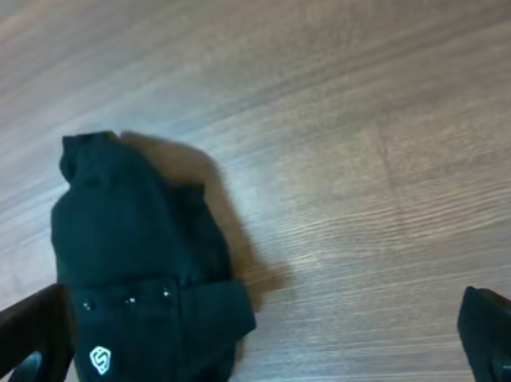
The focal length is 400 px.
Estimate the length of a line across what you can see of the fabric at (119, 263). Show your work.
Physical size ≈ 15.3 cm
Opposite edges: (58, 273), (226, 246)
Size in pixels = sqrt((226 - 58)^2 + (273 - 246)^2) = 170 px
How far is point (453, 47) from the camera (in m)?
0.307
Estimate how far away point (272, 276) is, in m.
0.351
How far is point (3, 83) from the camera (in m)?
0.490
